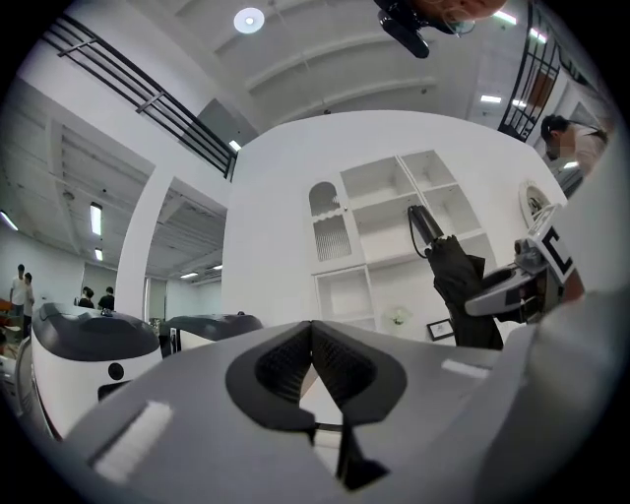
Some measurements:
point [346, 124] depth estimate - 1.38 m
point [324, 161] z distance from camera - 1.31 m
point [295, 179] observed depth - 1.38 m
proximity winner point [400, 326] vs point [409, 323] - Point [400, 326]
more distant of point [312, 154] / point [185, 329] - Point [312, 154]
